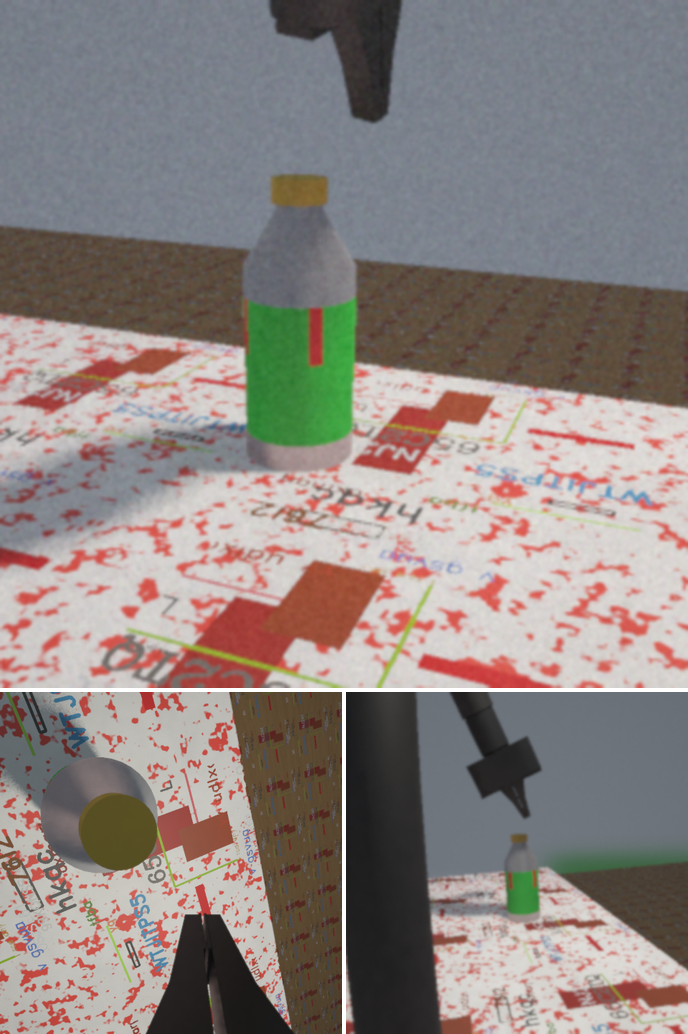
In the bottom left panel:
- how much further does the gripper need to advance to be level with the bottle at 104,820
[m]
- 0.026 meters
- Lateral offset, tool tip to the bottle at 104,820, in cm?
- 3.6 centimeters to the left
